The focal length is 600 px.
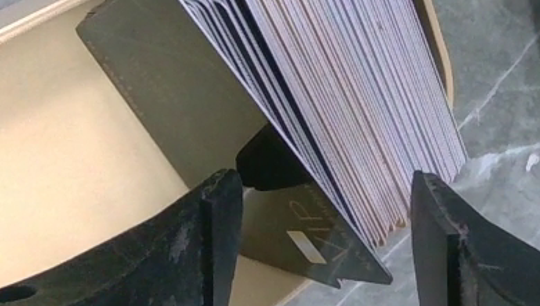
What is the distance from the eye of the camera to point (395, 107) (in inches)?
5.95

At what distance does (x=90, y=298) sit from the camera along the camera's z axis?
0.250 feet

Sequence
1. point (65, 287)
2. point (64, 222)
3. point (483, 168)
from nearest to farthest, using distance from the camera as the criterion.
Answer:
point (65, 287)
point (64, 222)
point (483, 168)

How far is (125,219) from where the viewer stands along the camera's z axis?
0.194m

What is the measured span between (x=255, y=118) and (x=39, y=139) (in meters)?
0.076

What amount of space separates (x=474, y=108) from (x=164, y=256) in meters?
0.194

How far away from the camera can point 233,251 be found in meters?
0.143

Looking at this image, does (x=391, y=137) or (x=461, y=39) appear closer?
(x=391, y=137)

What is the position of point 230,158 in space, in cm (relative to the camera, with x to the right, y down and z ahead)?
(-0.9, 0.1, 15.2)

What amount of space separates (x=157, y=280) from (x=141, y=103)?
0.091 metres

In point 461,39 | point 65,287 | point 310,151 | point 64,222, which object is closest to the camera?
point 65,287

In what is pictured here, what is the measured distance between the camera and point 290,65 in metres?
0.135

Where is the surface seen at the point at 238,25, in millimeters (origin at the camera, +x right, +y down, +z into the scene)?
(-6, -27, 128)

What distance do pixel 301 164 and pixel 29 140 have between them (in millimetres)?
84

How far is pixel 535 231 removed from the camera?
297mm

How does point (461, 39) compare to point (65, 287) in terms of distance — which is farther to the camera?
point (461, 39)

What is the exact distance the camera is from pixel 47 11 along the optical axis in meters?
0.130

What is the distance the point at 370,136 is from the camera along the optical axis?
0.491 ft

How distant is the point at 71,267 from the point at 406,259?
0.190 meters

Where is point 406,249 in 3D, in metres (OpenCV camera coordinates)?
(0.059, 0.041, 0.257)

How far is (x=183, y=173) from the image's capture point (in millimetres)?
189

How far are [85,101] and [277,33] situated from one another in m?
0.072

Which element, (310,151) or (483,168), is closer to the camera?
(310,151)
